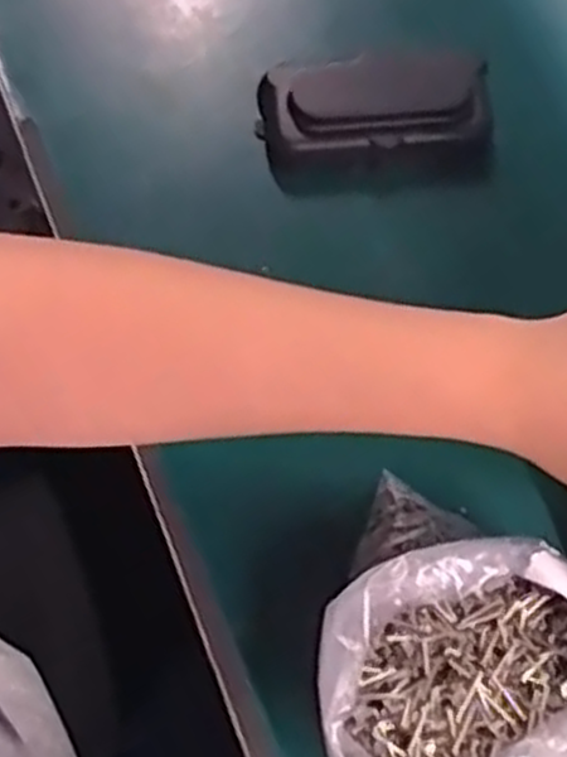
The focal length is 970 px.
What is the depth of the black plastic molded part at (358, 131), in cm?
45.8
